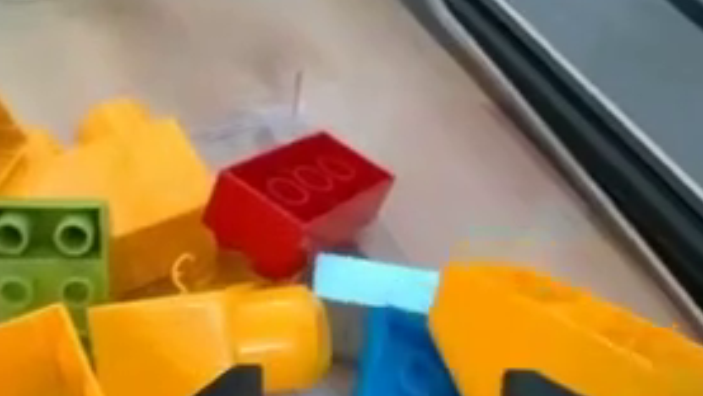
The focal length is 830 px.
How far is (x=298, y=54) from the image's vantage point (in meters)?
0.352

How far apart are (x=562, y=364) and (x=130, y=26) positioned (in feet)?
0.780

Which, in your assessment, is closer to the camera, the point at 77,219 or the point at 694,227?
the point at 77,219

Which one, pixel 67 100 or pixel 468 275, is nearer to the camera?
pixel 468 275

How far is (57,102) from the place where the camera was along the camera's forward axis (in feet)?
1.027

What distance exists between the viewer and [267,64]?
0.345m

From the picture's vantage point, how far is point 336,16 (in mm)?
371

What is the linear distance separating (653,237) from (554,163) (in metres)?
0.048

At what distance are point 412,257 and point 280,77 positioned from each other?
100mm

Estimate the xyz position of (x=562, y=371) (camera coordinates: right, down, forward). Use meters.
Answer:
(0.048, 0.040, 0.191)

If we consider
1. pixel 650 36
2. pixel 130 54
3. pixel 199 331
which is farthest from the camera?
pixel 650 36

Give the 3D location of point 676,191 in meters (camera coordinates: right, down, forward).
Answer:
(0.118, -0.002, 0.308)

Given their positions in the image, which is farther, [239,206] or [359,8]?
[359,8]

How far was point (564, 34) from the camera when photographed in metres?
1.915

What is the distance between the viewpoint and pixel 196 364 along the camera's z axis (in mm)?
201

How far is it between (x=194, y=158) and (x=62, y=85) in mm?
94

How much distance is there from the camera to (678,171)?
0.316 m

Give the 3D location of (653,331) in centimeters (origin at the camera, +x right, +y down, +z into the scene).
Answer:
(7.0, 3.1, 19.3)

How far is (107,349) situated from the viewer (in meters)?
0.203

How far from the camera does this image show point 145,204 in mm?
245

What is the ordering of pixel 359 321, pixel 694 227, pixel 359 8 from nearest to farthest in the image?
pixel 359 321 < pixel 694 227 < pixel 359 8

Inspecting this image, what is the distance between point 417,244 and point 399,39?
0.366 ft

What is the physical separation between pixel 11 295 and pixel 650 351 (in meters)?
0.159
